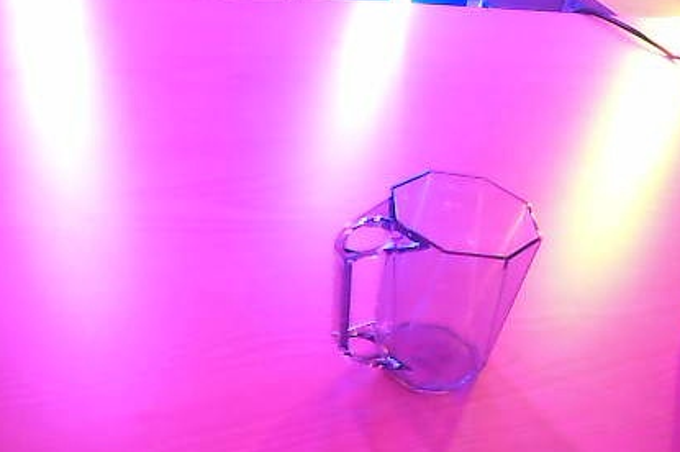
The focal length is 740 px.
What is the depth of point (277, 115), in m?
0.637
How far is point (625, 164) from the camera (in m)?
0.704
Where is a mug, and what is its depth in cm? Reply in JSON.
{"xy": [433, 264], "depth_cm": 35.5}
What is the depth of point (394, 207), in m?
0.363
